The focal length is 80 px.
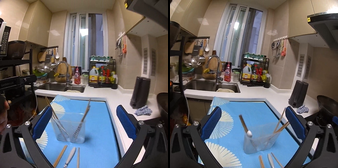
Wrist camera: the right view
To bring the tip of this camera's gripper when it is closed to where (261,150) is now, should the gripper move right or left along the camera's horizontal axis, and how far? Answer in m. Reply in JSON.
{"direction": "right", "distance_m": 0.037}

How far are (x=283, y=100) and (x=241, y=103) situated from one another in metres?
0.423

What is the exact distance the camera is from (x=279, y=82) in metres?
0.941

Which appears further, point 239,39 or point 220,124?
point 239,39

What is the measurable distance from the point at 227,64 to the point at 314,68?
120.4 cm

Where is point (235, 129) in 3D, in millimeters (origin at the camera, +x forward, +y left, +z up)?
(396, 105, -265)

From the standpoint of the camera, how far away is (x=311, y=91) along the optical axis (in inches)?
32.74

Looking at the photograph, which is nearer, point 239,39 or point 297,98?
point 297,98

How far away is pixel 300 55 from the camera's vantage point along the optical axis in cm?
86.2

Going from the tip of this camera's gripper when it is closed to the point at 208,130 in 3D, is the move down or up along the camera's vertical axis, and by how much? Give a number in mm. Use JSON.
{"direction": "down", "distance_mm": 17}

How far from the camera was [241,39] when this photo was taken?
45.49 inches

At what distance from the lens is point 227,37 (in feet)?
3.583

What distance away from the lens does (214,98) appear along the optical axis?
0.595m

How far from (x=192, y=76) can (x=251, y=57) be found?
916 millimetres

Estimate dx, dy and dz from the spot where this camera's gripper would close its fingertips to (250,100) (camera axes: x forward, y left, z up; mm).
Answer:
(607, 34, -117)

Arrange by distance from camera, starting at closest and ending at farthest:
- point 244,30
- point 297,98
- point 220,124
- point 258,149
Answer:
point 258,149, point 220,124, point 297,98, point 244,30

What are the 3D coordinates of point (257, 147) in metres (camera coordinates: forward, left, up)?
(0.261, -0.013, -0.272)

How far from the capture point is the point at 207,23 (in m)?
0.808

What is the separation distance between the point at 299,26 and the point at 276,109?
86.2cm

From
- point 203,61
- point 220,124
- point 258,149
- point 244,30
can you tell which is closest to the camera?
point 258,149

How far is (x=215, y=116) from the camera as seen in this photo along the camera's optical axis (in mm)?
89

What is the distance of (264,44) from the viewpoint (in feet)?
3.939

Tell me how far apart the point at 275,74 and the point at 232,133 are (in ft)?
2.898

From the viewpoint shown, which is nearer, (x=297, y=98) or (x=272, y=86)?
(x=297, y=98)

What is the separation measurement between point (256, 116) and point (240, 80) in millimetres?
634

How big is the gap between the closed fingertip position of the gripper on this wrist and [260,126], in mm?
197

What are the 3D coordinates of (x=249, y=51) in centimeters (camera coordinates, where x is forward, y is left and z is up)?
(126.5, 7.3, 54.8)
